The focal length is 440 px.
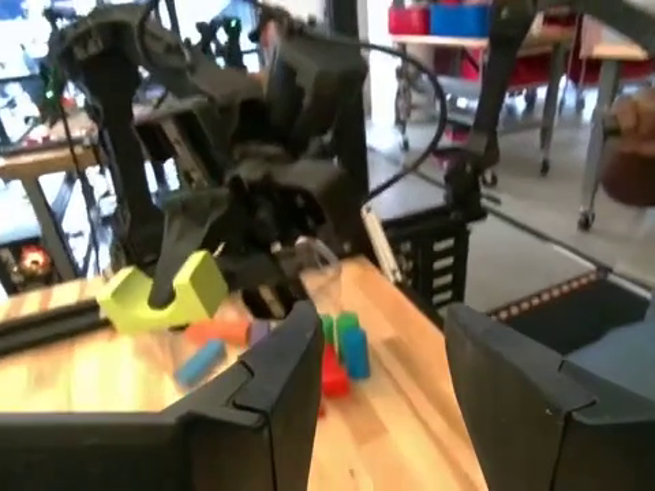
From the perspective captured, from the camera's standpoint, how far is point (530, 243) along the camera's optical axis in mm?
2340

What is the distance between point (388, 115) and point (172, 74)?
406.1 centimetres

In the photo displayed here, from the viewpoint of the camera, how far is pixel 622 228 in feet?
7.625

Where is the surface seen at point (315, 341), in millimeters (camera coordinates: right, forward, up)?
(-2, 87, -19)

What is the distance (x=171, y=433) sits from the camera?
1.39 inches

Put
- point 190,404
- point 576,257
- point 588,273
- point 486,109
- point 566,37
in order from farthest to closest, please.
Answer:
point 566,37, point 576,257, point 588,273, point 486,109, point 190,404

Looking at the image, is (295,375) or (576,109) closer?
(295,375)

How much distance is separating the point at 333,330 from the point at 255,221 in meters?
0.286

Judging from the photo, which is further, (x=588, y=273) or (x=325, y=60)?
(x=588, y=273)

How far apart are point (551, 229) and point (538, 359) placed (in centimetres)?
262.5

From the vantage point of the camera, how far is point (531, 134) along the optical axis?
13.010ft

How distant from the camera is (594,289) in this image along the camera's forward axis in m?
1.905

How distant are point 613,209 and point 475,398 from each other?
2.957 meters

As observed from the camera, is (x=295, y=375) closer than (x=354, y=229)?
Yes

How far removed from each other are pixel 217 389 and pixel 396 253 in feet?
2.584

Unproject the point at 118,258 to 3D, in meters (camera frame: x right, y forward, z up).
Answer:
(-0.303, 0.647, -0.019)

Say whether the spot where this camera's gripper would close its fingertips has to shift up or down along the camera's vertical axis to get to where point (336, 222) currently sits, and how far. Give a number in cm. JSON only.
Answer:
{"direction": "up", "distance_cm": 3.5}

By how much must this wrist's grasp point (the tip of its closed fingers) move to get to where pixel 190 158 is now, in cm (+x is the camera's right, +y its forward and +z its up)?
(-10.1, 17.5, 7.5)

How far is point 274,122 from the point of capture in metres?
0.335

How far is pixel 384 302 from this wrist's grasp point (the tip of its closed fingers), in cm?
58.2

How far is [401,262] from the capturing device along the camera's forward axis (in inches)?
33.65

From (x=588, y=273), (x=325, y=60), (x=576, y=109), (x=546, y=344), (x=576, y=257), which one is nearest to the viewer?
(x=325, y=60)

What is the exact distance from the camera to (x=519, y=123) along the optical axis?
3434 millimetres

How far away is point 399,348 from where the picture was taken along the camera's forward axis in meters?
0.584

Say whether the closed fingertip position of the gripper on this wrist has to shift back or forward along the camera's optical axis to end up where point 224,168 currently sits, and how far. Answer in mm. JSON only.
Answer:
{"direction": "forward", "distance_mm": 188}

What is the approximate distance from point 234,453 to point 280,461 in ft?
0.069

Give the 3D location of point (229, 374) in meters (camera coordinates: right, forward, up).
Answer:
(-0.015, 0.070, -0.020)
